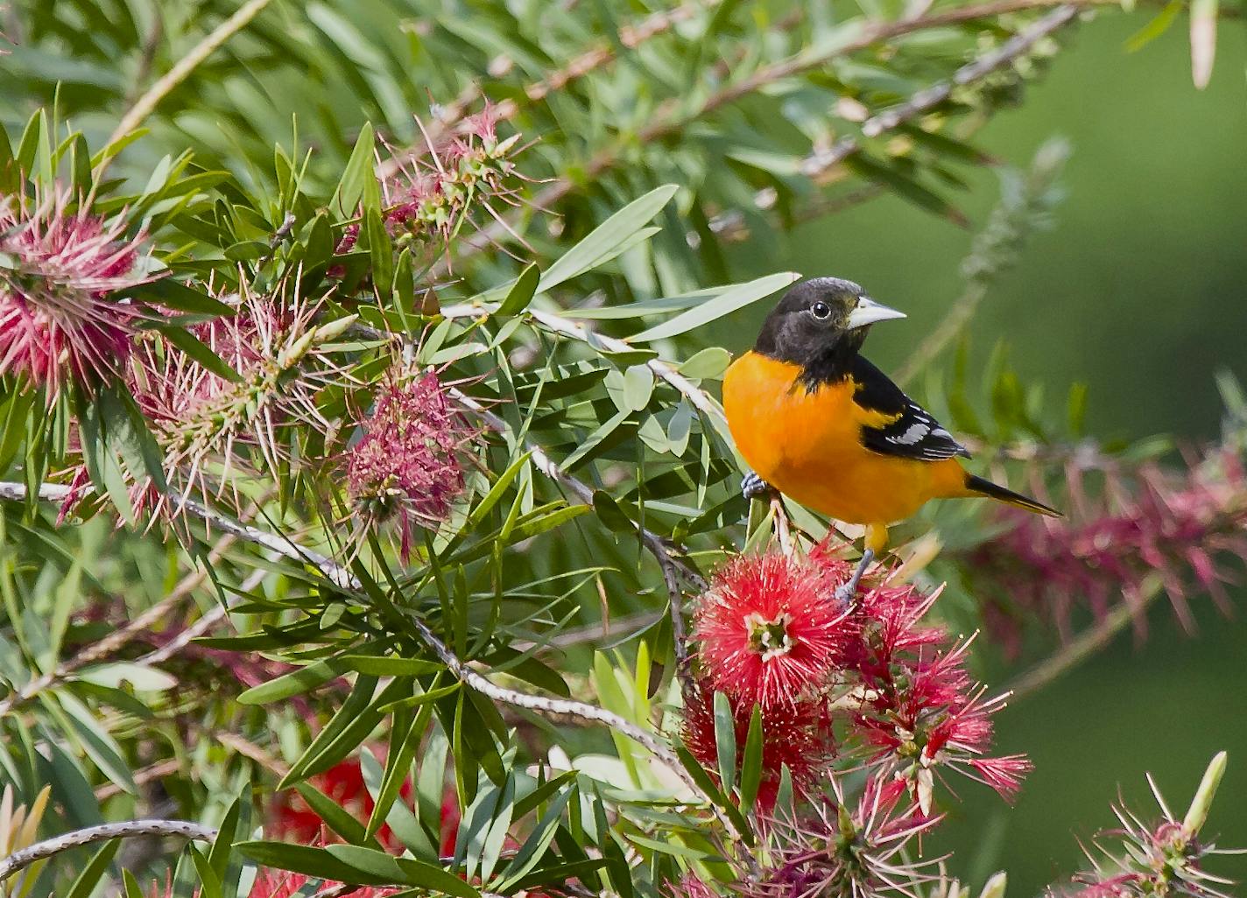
[INFO] true width of the cluster of red blossoms at (841, 680): 4.1 inches.
[INFO] the red bottlebrush flower at (411, 455) width estimate: 1.7 inches.
[INFO] approx. length of the cluster of red blossoms at (841, 680): 5.9 inches.
[INFO] length estimate for the red bottlebrush flower at (411, 455): 2.8 inches.
